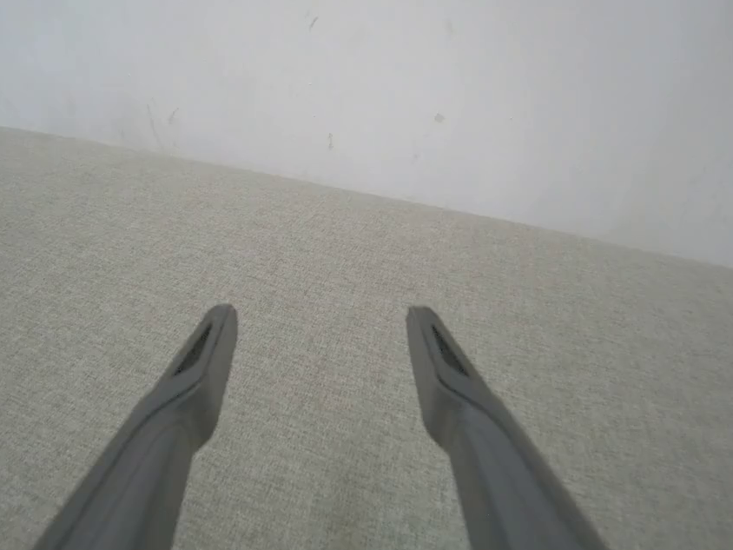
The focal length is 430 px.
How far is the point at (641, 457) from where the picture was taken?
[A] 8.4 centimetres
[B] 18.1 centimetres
B
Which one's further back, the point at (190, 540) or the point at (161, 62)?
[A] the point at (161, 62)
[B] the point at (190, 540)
A
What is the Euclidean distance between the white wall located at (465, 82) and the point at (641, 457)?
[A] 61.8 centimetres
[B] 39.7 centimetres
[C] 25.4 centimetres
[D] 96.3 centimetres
B
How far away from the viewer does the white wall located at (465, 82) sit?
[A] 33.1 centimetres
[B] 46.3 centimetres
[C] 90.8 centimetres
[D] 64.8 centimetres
B
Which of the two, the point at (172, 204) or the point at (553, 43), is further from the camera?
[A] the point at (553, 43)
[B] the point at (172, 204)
A
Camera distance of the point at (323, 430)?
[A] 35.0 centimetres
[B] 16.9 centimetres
B
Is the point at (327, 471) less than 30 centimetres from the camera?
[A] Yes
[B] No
A
